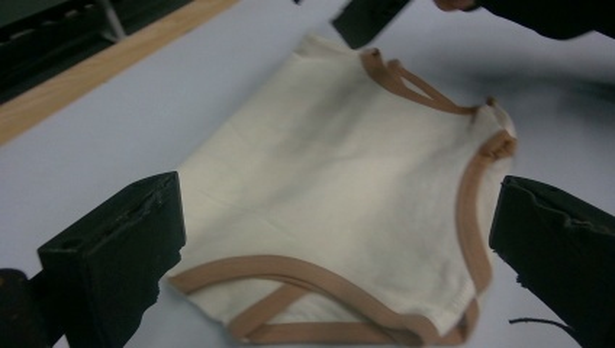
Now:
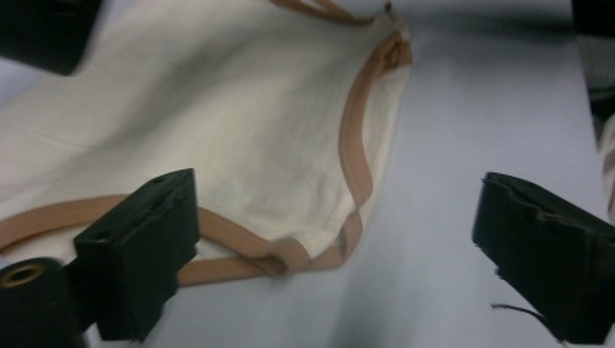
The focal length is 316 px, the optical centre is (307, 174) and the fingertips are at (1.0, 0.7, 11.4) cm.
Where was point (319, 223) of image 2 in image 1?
[443, 304]
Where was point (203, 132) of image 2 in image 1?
[333, 205]
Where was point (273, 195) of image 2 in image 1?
[399, 271]
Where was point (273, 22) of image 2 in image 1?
[383, 105]
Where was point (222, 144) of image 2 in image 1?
[350, 218]
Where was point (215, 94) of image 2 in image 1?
[338, 170]
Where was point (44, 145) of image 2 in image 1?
[206, 203]
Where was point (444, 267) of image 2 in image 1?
out of view
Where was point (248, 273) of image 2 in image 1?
[380, 340]
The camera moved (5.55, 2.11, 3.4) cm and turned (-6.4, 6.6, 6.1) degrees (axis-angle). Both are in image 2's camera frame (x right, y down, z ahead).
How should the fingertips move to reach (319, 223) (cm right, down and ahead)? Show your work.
Same point in image 1: (443, 304)
Lens distortion: small
Corrected for the turn = (443, 304) rotated by (6.4, -6.6, -6.1) degrees = (408, 248)
Parallax in x = 408 - 319 = 89 px
Pixels from centre = 408 - 307 = 101 px
Depth = (focal length * move right - pixels from centre * move ahead) / parallax = (316 * 5.55 - 101 * 3.4) / 89 = (1753.8 - 343.4) / 89 = 1410.4 / 89 = 15.8 cm
Right of the camera = (x - centre x) * depth / focal length = (319 - 307) * 15.8 / 316 = 0.6 cm
Down from the camera = (y - centre y) * depth / focal length = (223 - 174) * 15.8 / 316 = 2.5 cm
Offset = (right, down, depth) - fingertips = (0.6, 2.5, 15.8) - (1.0, 0.7, 11.4) = (-0.4, 1.8, 4.4) cm
Would closing now pinch that exact spot? no
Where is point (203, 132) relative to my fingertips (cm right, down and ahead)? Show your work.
Same point in image 1: (333, 205)
Lens distortion: small
Corrected for the turn = (333, 205) rotated by (6.4, -6.6, -6.1) degrees = (298, 169)
Parallax in x = 298 - 203 = 95 px
Pixels from centre = 298 - 307 = -9 px
Depth = (focal length * move right - pixels from centre * move ahead) / parallax = (316 * 5.55 - (-9) * 3.4) / 95 = (1753.8 - (-30.6)) / 95 = 1784.4 / 95 = 18.8 cm
Right of the camera = (x - centre x) * depth / focal length = (203 - 307) * 18.8 / 316 = -6.2 cm
Down from the camera = (y - centre y) * depth / focal length = (132 - 174) * 18.8 / 316 = -2.5 cm
Offset = (right, down, depth) - fingertips = (-6.2, -2.5, 18.8) - (1.0, 0.7, 11.4) = (-7.2, -3.2, 7.4) cm
Would closing now pinch that exact spot? no
